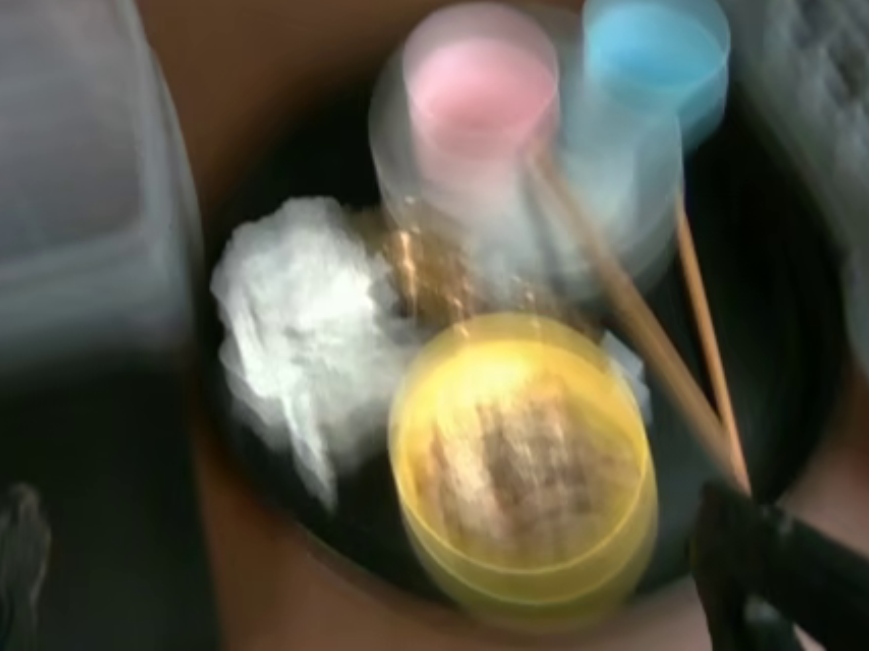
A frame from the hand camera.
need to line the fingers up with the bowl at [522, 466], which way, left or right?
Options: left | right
right
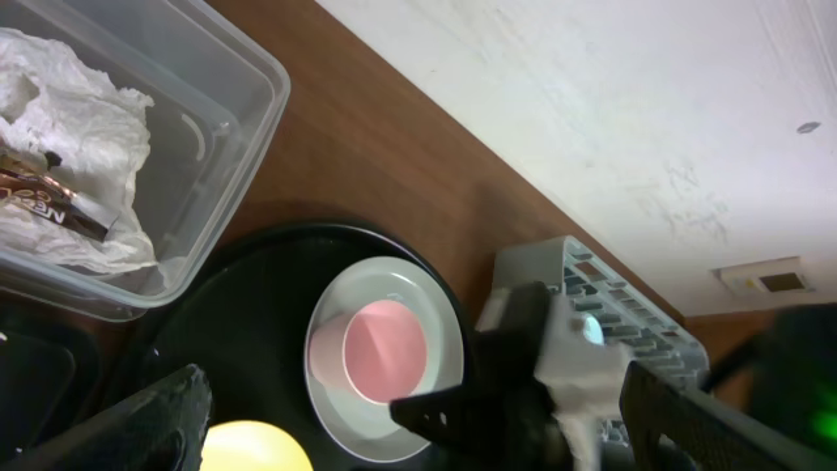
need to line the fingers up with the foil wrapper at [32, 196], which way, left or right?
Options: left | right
left
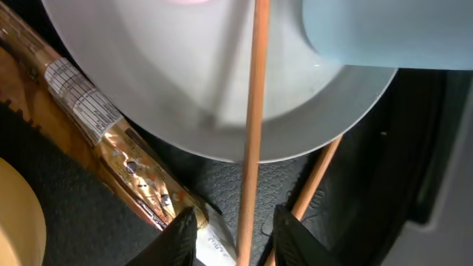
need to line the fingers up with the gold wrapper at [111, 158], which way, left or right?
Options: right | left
left
